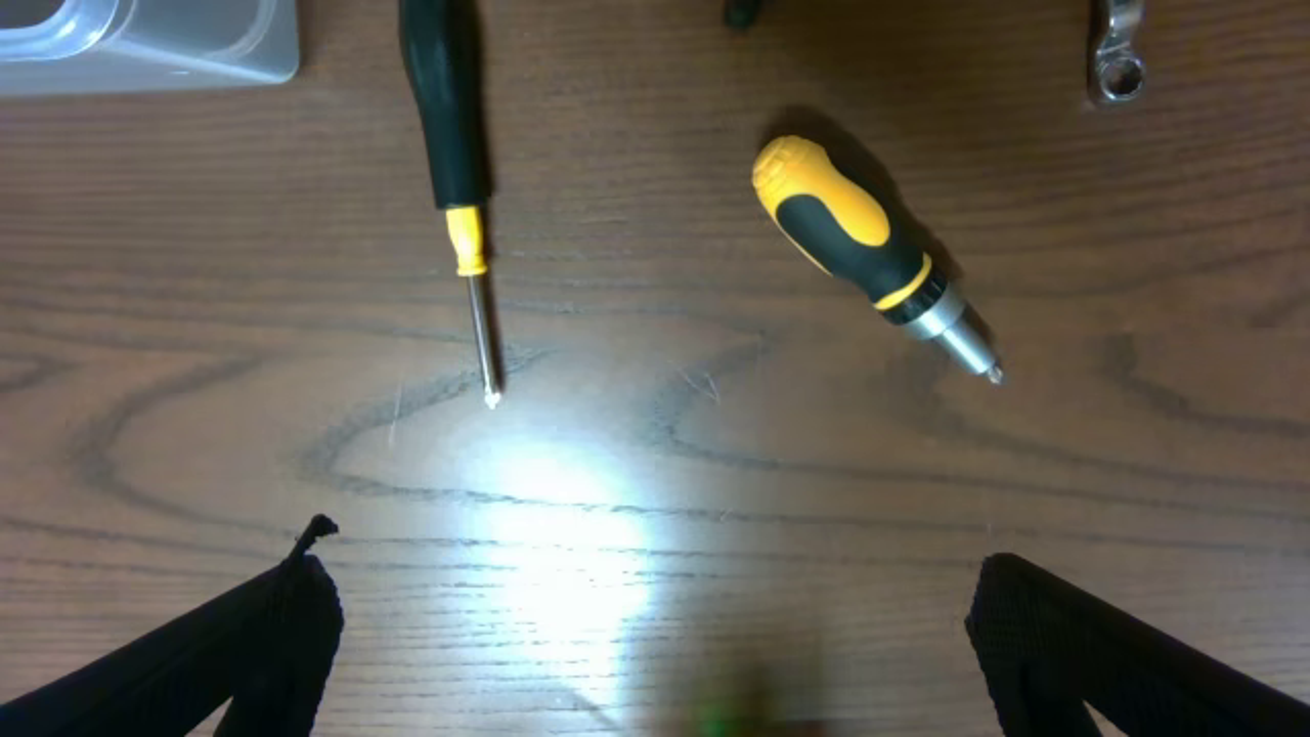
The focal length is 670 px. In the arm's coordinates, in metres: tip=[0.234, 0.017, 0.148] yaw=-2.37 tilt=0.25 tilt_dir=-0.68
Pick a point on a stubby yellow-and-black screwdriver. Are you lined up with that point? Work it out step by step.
Stubby yellow-and-black screwdriver: at (825, 211)
Where the gripper would land: (663, 381)
Error right in the picture ≈ 0.051 m
Error up in the picture ≈ 0.062 m
Picture right, in the arm's axes = (cos(yaw), sin(yaw)) = (cos(-2.37), sin(-2.37)) = (-0.717, -0.697)
Picture up, in the arm's axes = (-sin(yaw), cos(yaw)) = (0.697, -0.717)
Move = error right × picture right + error up × picture up = 0.051 × (-0.717, -0.697) + 0.062 × (0.697, -0.717) = (0.007, -0.080) m
New position = tip + move = (0.234, 0.017) + (0.007, -0.080) = (0.241, -0.063) m
Distance to move = √(0.007² + (-0.080)²) = 0.080 m
Lined up (within 0.02 m)? 0.080 ≥ 0.02, so no
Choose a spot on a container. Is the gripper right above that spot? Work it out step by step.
Container: at (78, 44)
Where the gripper would land: (663, 381)
Error right in the picture ≈ -0.128 m
Error up in the picture ≈ 0.094 m
Picture right, in the arm's axes = (cos(yaw), sin(yaw)) = (cos(-2.37), sin(-2.37)) = (-0.717, -0.697)
Picture up, in the arm's axes = (-sin(yaw), cos(yaw)) = (0.697, -0.717)
Move = error right × picture right + error up × picture up = -0.128 × (-0.717, -0.697) + 0.094 × (0.697, -0.717) = (0.157, 0.022) m
New position = tip + move = (0.234, 0.017) + (0.157, 0.022) = (0.391, 0.039) m
Distance to move = √(0.157² + 0.022²) = 0.159 m
Lined up (within 0.02 m)? 0.159 ≥ 0.02, so no
